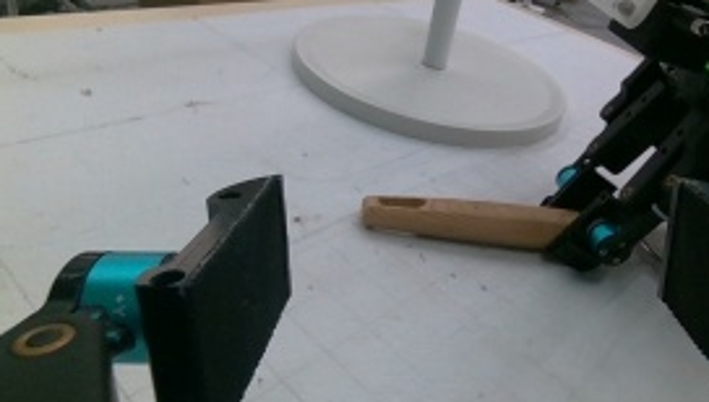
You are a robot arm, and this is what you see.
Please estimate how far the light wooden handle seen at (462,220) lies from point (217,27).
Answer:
0.282 metres
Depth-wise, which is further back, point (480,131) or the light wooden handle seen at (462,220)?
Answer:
point (480,131)
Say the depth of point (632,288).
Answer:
0.261 metres
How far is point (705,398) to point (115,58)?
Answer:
0.372 metres
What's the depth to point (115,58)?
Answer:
0.375 metres
